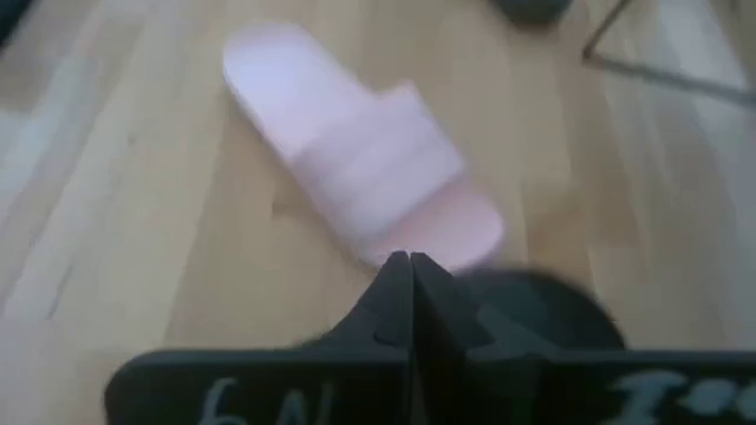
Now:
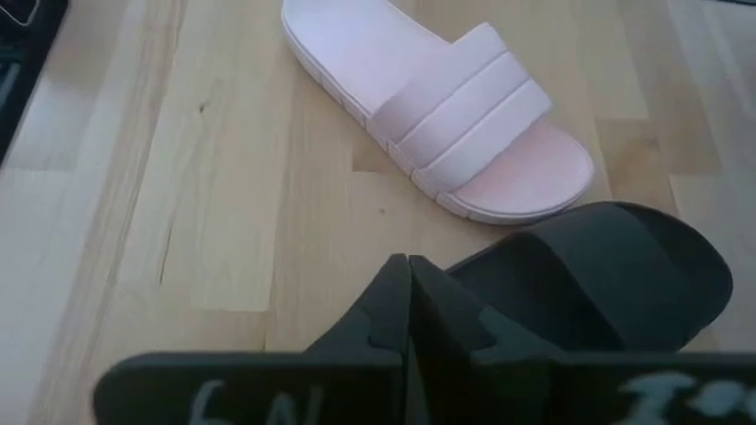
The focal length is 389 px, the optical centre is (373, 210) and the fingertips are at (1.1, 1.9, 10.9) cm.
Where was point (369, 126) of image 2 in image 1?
[292, 170]
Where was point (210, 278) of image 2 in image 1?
[106, 315]
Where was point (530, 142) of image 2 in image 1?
[446, 199]
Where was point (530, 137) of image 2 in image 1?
[447, 194]
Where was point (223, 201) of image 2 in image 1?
[135, 235]
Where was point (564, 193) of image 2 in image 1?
[471, 253]
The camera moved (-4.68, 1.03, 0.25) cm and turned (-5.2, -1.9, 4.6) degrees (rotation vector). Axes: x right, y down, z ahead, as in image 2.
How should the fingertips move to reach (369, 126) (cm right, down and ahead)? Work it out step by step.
Match in image 1: (292, 170)
Lens distortion: small
Corrected for the turn = (292, 170) rotated by (5.2, 1.9, -4.6) degrees = (300, 140)
Parallax in x = 300 − 369 = -69 px
Pixels from centre = 300 − 373 = -73 px
Depth = (focal length × move right − pixels from centre × move ahead) / parallax = (389 × (-4.68) − (-73) × 0.25) / (-69) = (-1820.52 − (-18.25)) / (-69) = -1802.27 / (-69) = 26.1 cm
Right of the camera = (x − centre x) × depth / focal length = (369 − 373) × 26.1 / 389 = -0.3 cm
Down from the camera = (y − centre y) × depth / focal length = (126 − 210) × 26.1 / 389 = -5.6 cm
Offset = (right, down, depth) − fingertips = (-0.3, -5.6, 26.1) − (1.1, 1.9, 10.9) = (-1.4, -7.5, 15.2) cm
Between the fingers? no
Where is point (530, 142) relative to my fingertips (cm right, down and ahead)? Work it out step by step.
Match in image 1: (446, 199)
Lens distortion: small
Corrected for the turn = (446, 199) rotated by (5.2, 1.9, -4.6) degrees = (457, 157)
Parallax in x = 457 − 530 = -73 px
Pixels from centre = 457 − 373 = 84 px
Depth = (focal length × move right − pixels from centre × move ahead) / parallax = (389 × (-4.68) − 84 × 0.25) / (-73) = (-1820.52 − 21) / (-73) = -1841.52 / (-73) = 25.2 cm
Right of the camera ≈ 10.3 cm
Down from the camera ≈ -4.5 cm
Offset = (right, down, depth) − fingertips = (10.3, -4.5, 25.2) − (1.1, 1.9, 10.9) = (9.2, -6.4, 14.3) cm
Between the fingers? no
